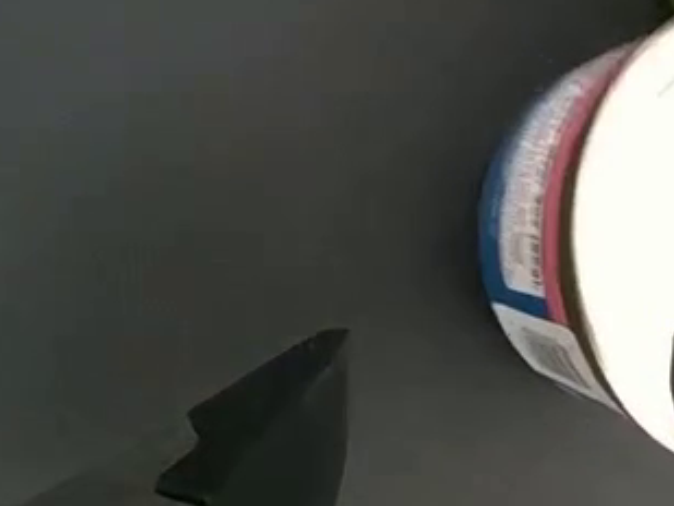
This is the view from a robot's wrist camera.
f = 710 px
Depth ordering question: the surface at [594, 203] in front of the surface at [378, 223] relative to the camera?
A. No
B. Yes
-> B
Not the pixel distance, the real one: how far is the surface at [284, 269] from the surface at [343, 489]?
A. 4.7 cm
B. 10.0 cm
-> A
Depth to the surface at [343, 489], please.
A. 24.7 cm
B. 14.7 cm
-> B
Compute the norm of the vector from the surface at [101, 452] to the surface at [465, 97].
A. 10.0 cm
B. 5.5 cm
C. 3.1 cm
D. 18.0 cm
-> A
What's the distance from my viewpoint to the surface at [101, 452]?
A. 13.5 cm
B. 29.7 cm
-> A
How far does the surface at [378, 223] sit from the surface at [511, 208]?
A. 1.8 cm
B. 2.9 cm
-> B
Say the depth of the surface at [465, 97].
A. 8.5 cm
B. 15.0 cm
-> B
distance from camera to the surface at [284, 269]?
A. 40.1 cm
B. 14.2 cm
C. 23.9 cm
D. 8.5 cm
-> B
